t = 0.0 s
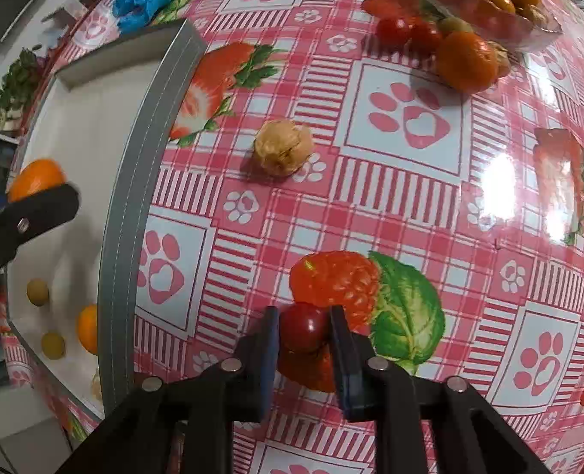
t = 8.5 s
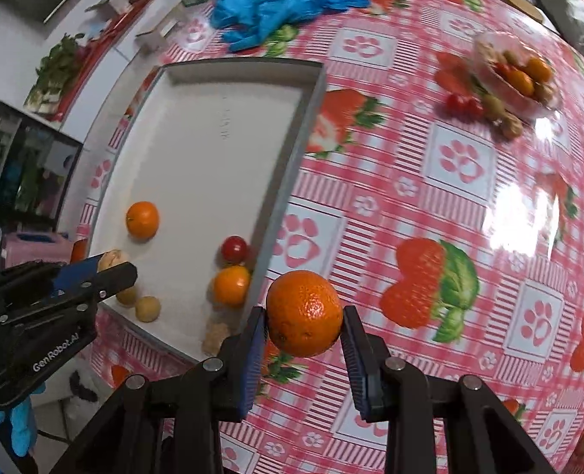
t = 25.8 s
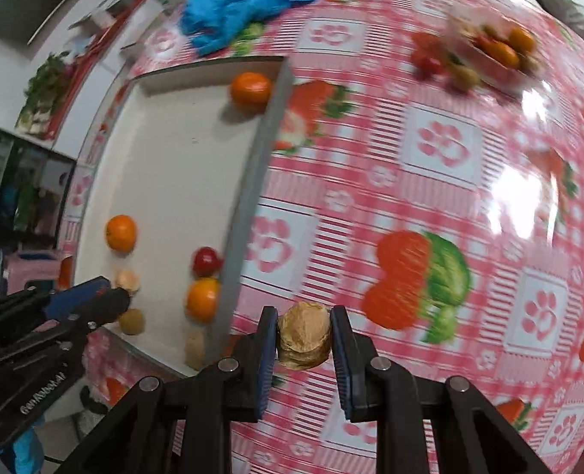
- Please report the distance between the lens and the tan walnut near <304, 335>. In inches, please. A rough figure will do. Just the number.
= 4
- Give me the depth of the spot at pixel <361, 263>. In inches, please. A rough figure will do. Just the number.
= 8
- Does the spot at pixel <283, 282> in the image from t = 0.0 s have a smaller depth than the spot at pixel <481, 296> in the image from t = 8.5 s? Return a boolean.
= true
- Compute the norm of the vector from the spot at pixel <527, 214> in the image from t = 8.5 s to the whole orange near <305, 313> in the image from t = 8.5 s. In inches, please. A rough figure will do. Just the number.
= 10
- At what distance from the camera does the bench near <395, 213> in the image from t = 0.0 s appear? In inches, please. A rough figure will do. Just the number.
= 5
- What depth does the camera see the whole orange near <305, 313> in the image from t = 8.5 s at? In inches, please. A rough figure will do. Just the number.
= 4
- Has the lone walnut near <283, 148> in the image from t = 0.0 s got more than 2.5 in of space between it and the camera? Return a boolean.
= true
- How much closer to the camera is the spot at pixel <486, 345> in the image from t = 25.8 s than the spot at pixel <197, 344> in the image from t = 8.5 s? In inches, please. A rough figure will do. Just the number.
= 3
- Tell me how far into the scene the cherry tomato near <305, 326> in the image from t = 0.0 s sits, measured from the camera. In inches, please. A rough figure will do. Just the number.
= 4
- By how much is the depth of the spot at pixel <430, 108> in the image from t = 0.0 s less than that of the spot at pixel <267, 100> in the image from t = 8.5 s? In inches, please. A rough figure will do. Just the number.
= 5
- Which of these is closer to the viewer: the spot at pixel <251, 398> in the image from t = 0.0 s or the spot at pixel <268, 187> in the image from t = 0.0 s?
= spot at pixel <251, 398> in the image from t = 0.0 s
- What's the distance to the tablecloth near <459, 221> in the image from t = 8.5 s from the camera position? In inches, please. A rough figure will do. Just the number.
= 8
